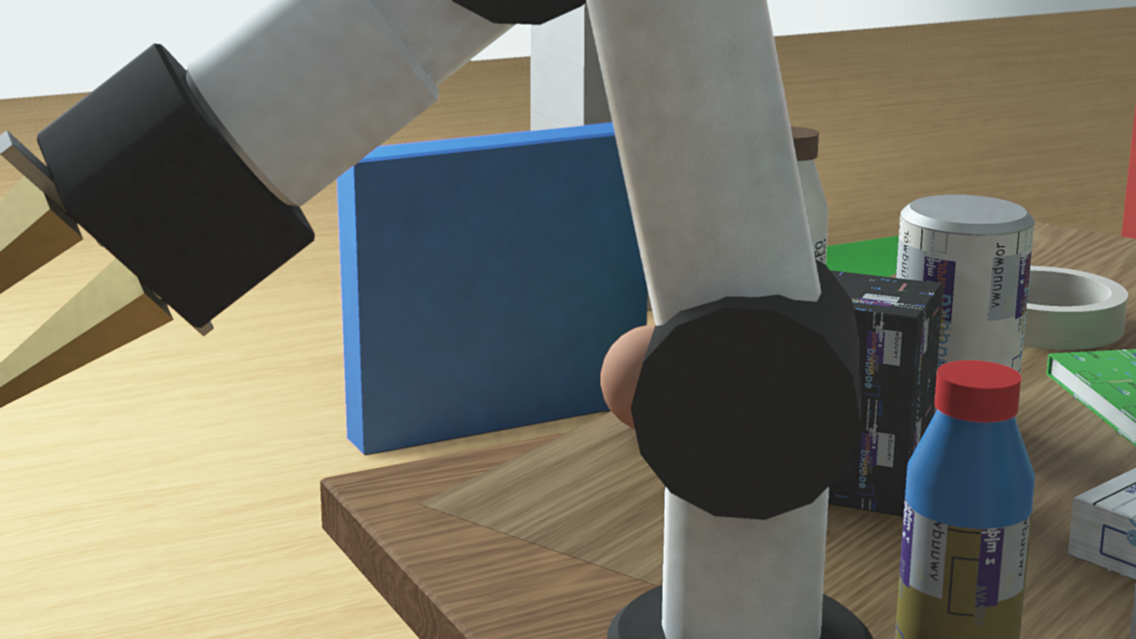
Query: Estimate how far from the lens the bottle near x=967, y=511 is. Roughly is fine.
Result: 63 cm
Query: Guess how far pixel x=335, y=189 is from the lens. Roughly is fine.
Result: 398 cm
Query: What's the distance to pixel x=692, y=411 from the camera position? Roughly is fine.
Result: 57 cm
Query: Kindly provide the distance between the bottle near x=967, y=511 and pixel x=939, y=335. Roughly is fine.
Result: 23 cm
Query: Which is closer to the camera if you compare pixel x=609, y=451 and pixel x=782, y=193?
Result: pixel x=782, y=193
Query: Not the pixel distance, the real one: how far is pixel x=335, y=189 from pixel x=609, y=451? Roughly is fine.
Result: 315 cm
